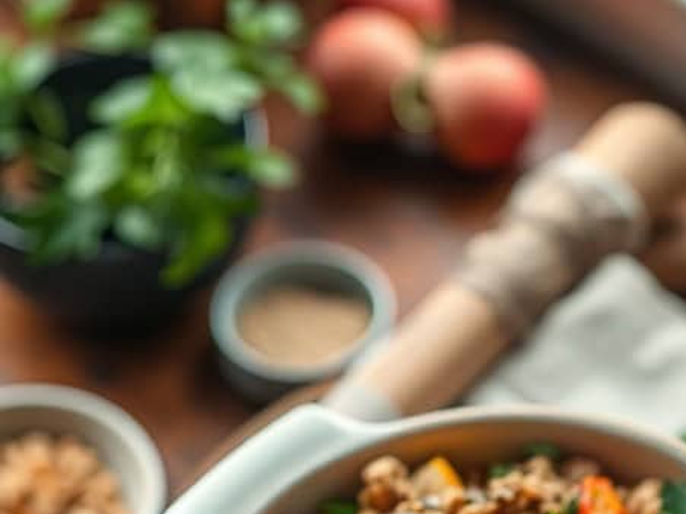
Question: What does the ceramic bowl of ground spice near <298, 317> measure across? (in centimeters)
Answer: About 6.5 cm.

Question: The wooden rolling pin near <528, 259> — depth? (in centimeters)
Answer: About 103.3 cm.

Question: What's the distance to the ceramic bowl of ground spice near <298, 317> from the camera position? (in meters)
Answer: About 1.064 m.

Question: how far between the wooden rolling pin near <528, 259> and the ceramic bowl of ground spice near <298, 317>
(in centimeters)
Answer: About 8.9 cm.

